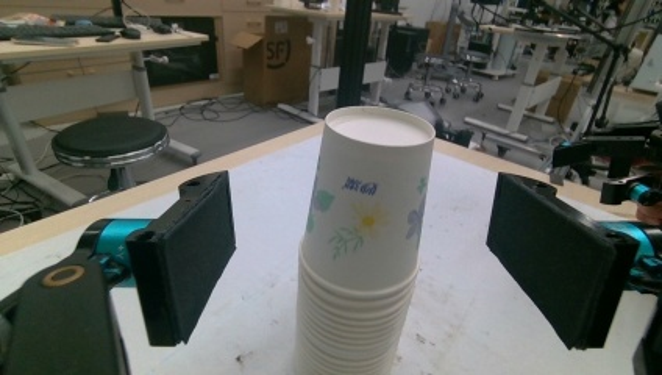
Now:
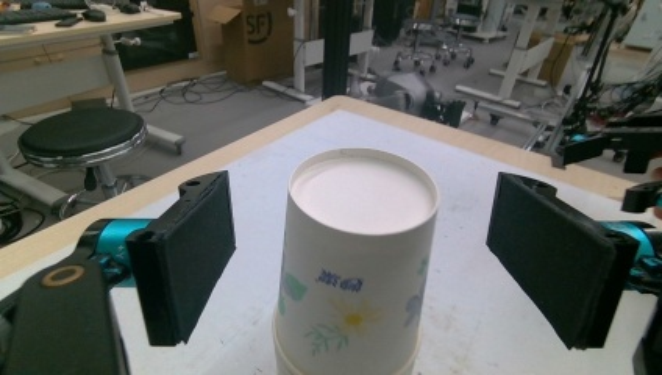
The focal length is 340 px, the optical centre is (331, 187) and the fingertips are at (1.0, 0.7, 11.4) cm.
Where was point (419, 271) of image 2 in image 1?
[418, 187]
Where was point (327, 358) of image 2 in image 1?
[345, 260]
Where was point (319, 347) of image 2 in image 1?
[339, 250]
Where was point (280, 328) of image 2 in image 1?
[306, 248]
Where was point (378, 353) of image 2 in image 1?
[384, 261]
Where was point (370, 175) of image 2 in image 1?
[384, 127]
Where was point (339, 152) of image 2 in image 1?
[361, 109]
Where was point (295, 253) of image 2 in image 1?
[327, 173]
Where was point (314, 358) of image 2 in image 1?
[335, 262]
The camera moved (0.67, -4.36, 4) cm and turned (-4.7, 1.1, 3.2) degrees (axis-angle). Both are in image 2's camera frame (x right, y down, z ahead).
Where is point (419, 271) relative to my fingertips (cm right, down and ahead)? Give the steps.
Same point in image 1: (418, 187)
Lens distortion: small
Corrected for the turn = (418, 187) rotated by (4.7, -1.1, -3.2) degrees = (410, 154)
Shift in y = 154 - 271 = -117 px
Pixels from centre = 154 - 187 = -33 px
Depth = (focal length · move down - pixels from centre · move ahead) / shift = (340 · (-4.36) - (-33) · 4) / (-117) = (-1482.4 - (-132)) / (-117) = -1350.4 / (-117) = 11.5 cm
Right of the camera = (x - centre x) · depth / focal length = (419 - 331) · 11.5 / 340 = 3.0 cm
Down from the camera = (y - centre y) · depth / focal length = (271 - 187) · 11.5 / 340 = 2.8 cm
Offset = (right, down, depth) - fingertips = (3.0, 2.8, 11.5) - (1.0, 0.7, 11.4) = (2.0, 2.1, 0.1) cm
Between the fingers? no
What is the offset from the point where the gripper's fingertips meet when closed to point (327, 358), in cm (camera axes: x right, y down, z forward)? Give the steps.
Same point in image 1: (345, 260)
Lens distortion: small
Corrected for the turn = (345, 260) rotated by (4.7, -1.1, -3.2) degrees = (342, 231)
Shift in y = 231 - 358 = -127 px
Pixels from centre = 231 - 187 = 44 px
Depth = (focal length · move down - pixels from centre · move ahead) / shift = (340 · (-4.36) - 44 · 4) / (-127) = (-1482.4 - 176) / (-127) = -1658.4 / (-127) = 13.1 cm
Right of the camera = (x - centre x) · depth / focal length = (327 - 331) · 13.1 / 340 = -0.2 cm
Down from the camera = (y - centre y) · depth / focal length = (358 - 187) · 13.1 / 340 = 6.6 cm
Offset = (right, down, depth) - fingertips = (-0.2, 6.6, 13.1) - (1.0, 0.7, 11.4) = (-1.2, 5.9, 1.7) cm
Between the fingers? no
